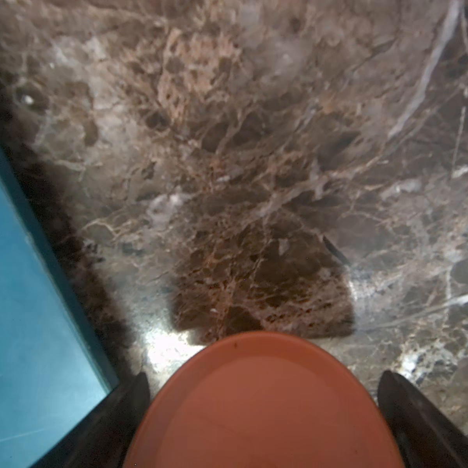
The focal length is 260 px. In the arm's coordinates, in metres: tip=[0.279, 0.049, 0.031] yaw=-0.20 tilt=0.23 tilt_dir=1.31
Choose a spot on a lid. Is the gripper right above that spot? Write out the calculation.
Lid: at (263, 402)
Where the gripper would land: (260, 390)
Error right in the picture ≈ 0.001 m
Error up in the picture ≈ 0.012 m, after correcting for the viewing angle (in raw pixels, the point is below the landing spot)
Picture right, in the arm's axes = (cos(yaw), sin(yaw)) = (cos(-0.20), sin(-0.20)) = (0.980, -0.199)
Picture up, in the arm's axes = (-sin(yaw), cos(yaw)) = (0.199, 0.980)
Move = error right × picture right + error up × picture up = 0.001 × (0.980, -0.199) + 0.012 × (0.199, 0.980) = (0.003, 0.012) m
Target = tip + move = (0.279, 0.049) + (0.003, 0.012) = (0.282, 0.061) m
Distance to move = √(0.003² + 0.012²) = 0.012 m
Lined up (within 0.02 m)? 0.012 < 0.02, so yes
